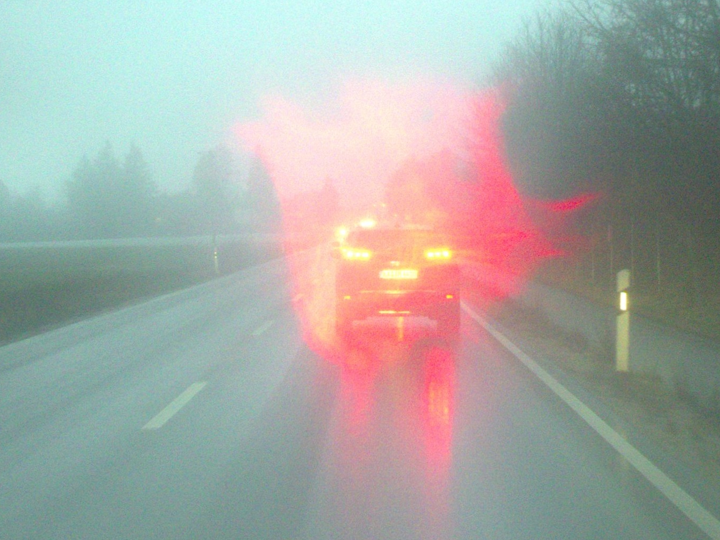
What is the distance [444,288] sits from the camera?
24471 mm

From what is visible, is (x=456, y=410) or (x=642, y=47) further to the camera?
(x=642, y=47)

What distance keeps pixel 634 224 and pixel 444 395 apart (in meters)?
5.98

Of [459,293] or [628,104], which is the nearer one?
[459,293]

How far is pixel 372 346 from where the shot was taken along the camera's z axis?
2451 cm

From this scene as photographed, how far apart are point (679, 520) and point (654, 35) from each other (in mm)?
44348

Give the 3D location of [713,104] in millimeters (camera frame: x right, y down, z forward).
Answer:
(10099, -4690, 51970)

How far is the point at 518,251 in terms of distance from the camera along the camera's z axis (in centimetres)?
2465

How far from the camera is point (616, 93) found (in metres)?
54.4

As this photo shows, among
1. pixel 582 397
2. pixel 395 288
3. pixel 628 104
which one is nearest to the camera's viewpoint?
pixel 582 397

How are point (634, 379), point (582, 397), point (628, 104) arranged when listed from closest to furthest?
point (582, 397), point (634, 379), point (628, 104)

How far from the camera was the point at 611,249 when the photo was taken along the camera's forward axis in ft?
62.9

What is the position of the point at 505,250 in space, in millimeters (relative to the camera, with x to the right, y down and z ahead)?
(1943, -257, 24343)

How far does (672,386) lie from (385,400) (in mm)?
6635

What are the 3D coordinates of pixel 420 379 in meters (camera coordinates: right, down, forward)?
(0.82, 1.46, 24.54)

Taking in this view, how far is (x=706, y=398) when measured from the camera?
16.8 m

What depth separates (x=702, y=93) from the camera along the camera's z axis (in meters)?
52.6

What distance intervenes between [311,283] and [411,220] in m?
1.58

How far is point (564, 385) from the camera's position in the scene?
17.6 m

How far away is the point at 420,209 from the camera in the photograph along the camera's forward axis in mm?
24367

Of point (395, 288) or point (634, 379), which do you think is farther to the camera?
point (395, 288)

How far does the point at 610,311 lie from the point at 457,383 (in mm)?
5651

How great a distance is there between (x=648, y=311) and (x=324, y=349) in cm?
641
